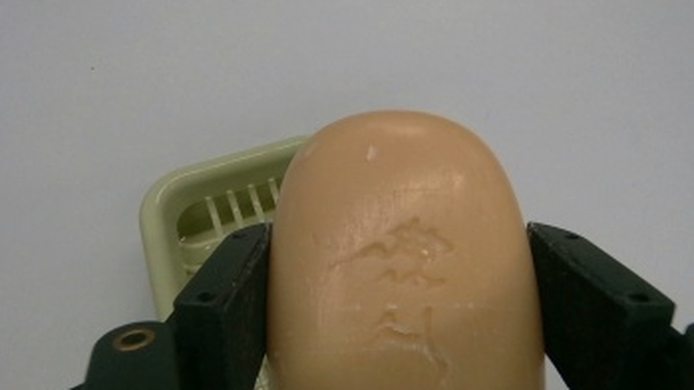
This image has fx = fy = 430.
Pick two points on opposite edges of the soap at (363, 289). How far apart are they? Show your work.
Actual size ~ 5.2 cm
Edge pixels: (269, 289), (535, 289)
Size in pixels = 535 - 269 = 266 px
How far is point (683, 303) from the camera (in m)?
0.19
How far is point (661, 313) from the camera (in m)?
0.07
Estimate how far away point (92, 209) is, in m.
0.19
